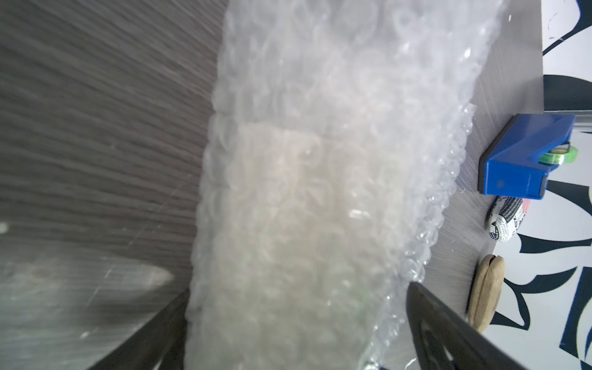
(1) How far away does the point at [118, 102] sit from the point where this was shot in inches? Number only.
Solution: 2.8
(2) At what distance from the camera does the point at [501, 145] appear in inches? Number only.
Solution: 12.0
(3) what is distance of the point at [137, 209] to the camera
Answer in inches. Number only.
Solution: 3.1
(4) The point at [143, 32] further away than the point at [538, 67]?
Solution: No.
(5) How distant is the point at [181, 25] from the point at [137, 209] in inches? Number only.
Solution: 2.6
